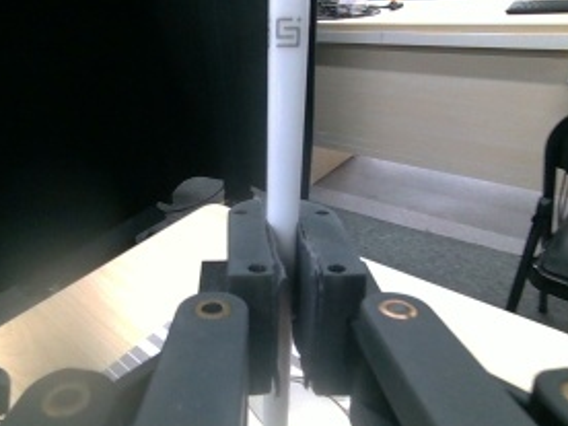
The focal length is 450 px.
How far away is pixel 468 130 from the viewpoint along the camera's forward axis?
152.7 centimetres

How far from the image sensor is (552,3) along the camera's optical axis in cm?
142.3

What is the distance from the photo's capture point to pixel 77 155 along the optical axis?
138.7 centimetres

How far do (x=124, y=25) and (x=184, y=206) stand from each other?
0.736 m

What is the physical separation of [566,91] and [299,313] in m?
1.484

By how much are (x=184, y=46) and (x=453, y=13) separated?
938mm

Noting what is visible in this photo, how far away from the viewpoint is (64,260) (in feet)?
4.799

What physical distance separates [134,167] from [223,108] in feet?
1.306

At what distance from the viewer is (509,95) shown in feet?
4.608

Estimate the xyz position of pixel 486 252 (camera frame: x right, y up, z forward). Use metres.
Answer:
(0.700, -0.136, 1.639)

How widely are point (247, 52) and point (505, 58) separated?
78.3cm

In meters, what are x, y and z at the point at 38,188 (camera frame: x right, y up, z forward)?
(-0.761, 0.077, 1.308)

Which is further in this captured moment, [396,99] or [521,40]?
[396,99]

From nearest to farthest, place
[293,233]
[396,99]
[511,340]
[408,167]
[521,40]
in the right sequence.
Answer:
1. [293,233]
2. [511,340]
3. [521,40]
4. [396,99]
5. [408,167]

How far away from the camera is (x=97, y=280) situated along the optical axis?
22.19 inches

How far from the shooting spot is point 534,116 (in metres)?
1.391

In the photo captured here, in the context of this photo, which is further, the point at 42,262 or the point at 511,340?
the point at 42,262

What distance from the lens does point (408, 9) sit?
1741mm

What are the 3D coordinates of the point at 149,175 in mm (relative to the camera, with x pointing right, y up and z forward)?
(-518, 142, 1668)

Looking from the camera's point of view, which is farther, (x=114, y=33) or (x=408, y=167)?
(x=408, y=167)

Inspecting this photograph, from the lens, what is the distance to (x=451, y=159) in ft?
5.277

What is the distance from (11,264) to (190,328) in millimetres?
1500

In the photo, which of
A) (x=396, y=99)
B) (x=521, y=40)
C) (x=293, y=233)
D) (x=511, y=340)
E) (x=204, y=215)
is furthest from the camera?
(x=396, y=99)
